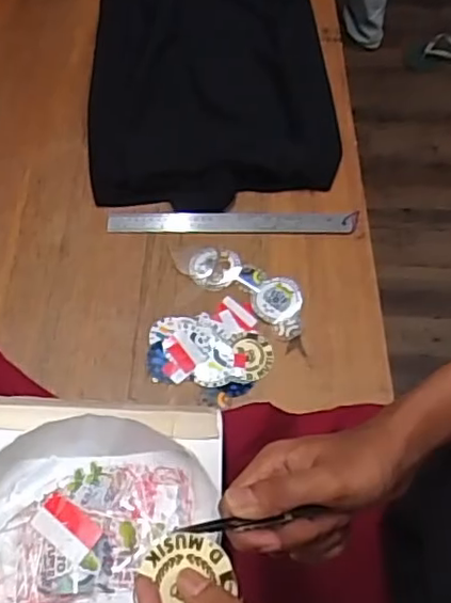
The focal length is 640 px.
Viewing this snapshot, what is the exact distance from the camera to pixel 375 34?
211.1cm

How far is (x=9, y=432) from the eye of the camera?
0.562 meters

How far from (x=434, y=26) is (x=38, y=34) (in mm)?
1740

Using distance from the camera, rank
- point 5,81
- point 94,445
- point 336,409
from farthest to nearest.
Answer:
point 5,81 > point 336,409 > point 94,445

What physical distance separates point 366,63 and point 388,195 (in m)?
0.550

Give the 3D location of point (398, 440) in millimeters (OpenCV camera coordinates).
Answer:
(111, 88, 436)

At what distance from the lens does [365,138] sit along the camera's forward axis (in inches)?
76.40

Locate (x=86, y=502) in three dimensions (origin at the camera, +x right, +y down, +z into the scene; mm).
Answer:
(-114, 161, 537)

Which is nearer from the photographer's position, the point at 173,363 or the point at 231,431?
the point at 231,431

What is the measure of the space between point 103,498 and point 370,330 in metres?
0.410

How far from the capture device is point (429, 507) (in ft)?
1.706

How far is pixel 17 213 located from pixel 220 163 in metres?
0.287

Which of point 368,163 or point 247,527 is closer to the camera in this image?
point 247,527

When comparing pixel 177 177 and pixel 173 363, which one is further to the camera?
pixel 177 177

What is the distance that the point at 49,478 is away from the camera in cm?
54.5

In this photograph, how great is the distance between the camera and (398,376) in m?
1.622

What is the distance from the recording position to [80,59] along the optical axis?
3.260 ft

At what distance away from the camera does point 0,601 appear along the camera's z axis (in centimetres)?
50.4

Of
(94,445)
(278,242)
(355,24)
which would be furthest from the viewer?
(355,24)

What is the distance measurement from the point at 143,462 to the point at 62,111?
0.597m

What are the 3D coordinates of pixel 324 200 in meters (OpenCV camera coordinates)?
(0.138, -0.144, 0.895)

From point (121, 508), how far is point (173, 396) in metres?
0.229

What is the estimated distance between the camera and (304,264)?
0.850 meters
